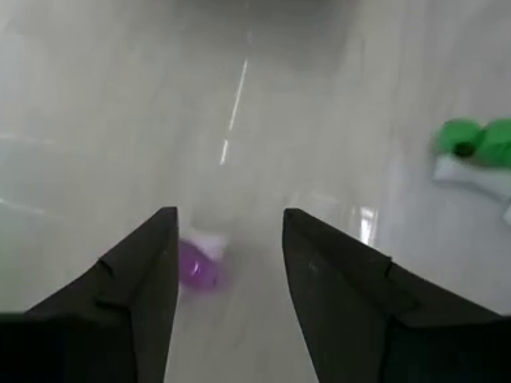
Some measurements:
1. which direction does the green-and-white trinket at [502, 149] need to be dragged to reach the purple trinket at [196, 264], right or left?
Left.
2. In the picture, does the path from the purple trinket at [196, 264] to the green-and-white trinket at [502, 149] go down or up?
Up.
